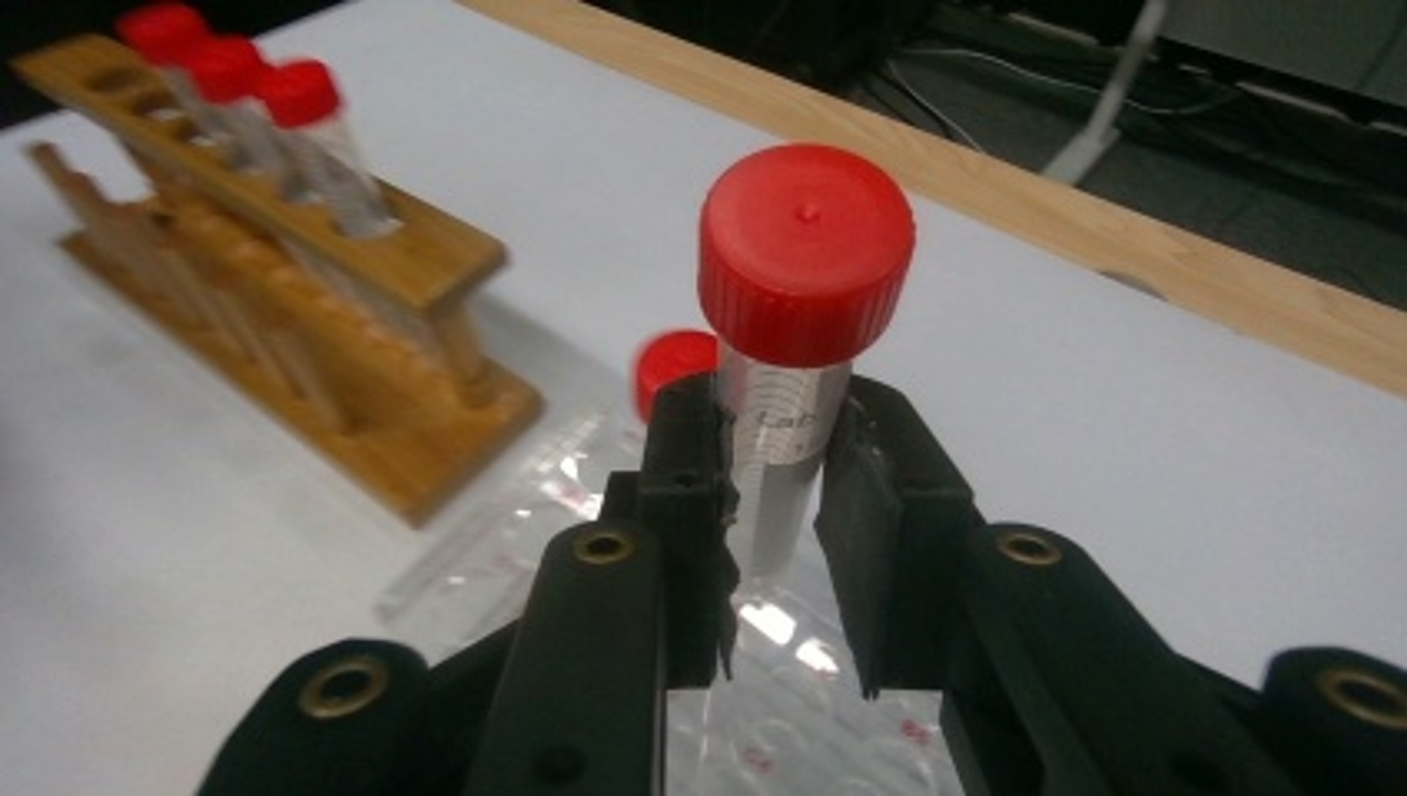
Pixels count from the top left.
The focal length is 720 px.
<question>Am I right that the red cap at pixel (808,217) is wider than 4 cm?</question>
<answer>no</answer>
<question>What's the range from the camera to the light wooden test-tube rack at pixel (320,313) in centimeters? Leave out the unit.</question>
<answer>30.3</answer>
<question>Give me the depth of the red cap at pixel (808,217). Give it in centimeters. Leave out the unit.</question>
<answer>6.7</answer>
